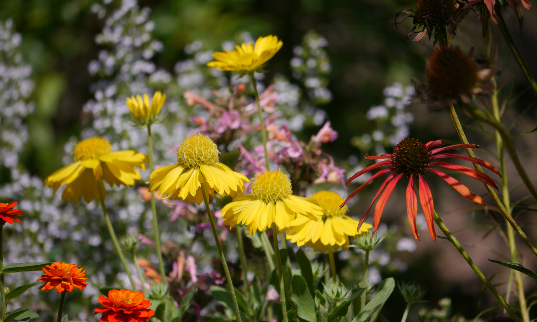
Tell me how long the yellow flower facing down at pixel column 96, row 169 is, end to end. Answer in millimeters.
77
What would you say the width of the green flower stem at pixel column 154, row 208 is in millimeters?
3
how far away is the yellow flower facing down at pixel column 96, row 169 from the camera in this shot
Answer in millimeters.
336
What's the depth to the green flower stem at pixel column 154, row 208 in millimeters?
341
